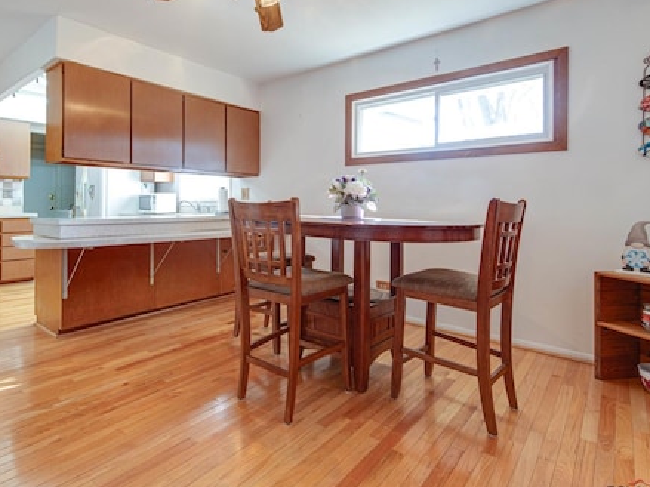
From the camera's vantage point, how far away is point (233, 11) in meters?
2.64

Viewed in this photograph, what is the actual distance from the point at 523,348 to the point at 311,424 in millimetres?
1868

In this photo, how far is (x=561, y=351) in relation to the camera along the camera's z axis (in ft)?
9.52

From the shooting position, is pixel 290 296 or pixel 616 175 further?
pixel 616 175

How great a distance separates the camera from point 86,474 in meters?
1.40

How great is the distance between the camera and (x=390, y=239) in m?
1.94

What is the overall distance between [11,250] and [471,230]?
511 cm

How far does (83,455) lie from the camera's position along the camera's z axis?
1502 mm

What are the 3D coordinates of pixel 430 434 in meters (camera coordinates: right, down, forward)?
(0.44, 0.83, 1.84)

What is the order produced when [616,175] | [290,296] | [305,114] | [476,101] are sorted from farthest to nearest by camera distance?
[305,114]
[476,101]
[616,175]
[290,296]

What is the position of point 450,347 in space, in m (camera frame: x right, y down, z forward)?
(0.86, 0.72, 2.96)

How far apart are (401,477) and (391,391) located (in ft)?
2.05

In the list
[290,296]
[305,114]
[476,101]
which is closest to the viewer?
[290,296]

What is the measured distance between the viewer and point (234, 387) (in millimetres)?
2147

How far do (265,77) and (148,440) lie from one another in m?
3.72

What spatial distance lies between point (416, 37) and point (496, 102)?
0.84 meters

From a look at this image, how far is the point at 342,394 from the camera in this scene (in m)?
2.16

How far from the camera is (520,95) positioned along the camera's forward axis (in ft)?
9.86

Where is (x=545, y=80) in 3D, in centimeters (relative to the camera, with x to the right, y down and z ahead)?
(152, -115, 288)

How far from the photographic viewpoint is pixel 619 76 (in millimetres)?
2613

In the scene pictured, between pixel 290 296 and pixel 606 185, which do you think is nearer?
pixel 290 296

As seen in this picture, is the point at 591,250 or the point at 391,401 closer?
the point at 391,401

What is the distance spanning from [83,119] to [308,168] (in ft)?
7.02
